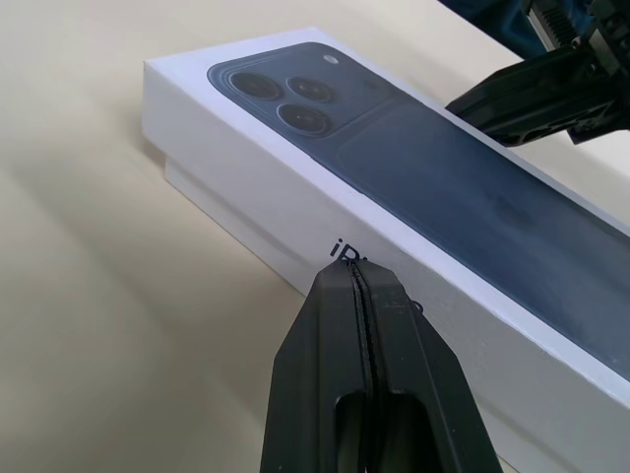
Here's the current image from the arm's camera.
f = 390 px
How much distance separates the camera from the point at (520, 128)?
Maybe 155 mm.
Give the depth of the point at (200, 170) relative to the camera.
117 mm or so.
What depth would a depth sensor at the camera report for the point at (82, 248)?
The depth is 105 mm.
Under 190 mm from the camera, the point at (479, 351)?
Yep.
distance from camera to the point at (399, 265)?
Its depth is about 93 mm.
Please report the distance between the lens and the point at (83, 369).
Approximately 86 mm.
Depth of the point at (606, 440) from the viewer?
It's 87 mm away.
